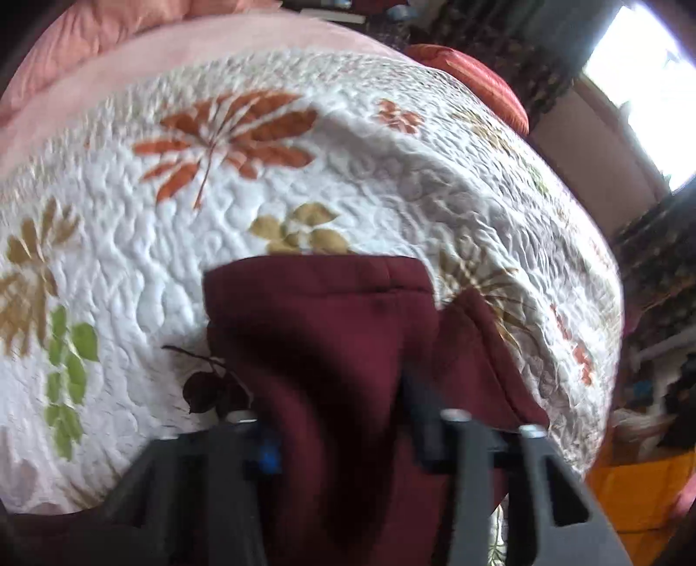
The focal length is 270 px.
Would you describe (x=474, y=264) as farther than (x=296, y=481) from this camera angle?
Yes

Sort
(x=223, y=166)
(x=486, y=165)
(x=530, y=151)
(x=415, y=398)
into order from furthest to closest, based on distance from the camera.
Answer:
(x=530, y=151) > (x=486, y=165) > (x=223, y=166) > (x=415, y=398)

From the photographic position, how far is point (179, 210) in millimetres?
142

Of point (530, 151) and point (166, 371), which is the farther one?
point (530, 151)

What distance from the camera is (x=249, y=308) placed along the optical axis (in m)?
0.094

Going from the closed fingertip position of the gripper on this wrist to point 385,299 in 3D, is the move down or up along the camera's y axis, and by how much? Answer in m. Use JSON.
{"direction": "up", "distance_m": 0.035}

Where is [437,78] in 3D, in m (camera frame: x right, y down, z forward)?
(0.193, -0.471, 0.406)

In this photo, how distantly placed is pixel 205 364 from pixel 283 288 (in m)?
0.063

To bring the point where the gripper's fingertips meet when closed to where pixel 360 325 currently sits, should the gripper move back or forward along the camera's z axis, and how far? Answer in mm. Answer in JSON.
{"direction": "back", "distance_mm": 25}

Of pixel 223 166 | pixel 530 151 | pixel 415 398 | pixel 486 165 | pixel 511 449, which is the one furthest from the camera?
pixel 530 151

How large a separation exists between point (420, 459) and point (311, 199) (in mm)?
161

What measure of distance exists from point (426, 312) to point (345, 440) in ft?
0.228

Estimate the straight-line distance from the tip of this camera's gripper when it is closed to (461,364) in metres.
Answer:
0.062

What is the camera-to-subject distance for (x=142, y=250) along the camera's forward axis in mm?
126

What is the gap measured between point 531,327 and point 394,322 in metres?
0.132

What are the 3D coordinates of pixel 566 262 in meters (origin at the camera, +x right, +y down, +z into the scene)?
(0.259, -0.041, 0.237)

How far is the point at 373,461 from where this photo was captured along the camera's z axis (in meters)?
0.094

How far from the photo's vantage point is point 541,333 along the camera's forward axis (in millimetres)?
164

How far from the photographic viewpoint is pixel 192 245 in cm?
13.7

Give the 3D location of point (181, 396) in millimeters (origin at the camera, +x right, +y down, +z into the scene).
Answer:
(-84, 50, 109)

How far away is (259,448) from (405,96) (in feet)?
1.341

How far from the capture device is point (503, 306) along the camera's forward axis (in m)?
0.174

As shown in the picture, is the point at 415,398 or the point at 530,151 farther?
the point at 530,151

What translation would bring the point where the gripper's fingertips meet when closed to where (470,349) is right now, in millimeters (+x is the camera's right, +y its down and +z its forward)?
(69, -6, 11)

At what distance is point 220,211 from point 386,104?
9.54 inches

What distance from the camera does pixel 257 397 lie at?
0.092 meters

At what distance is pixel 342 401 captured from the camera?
0.092m
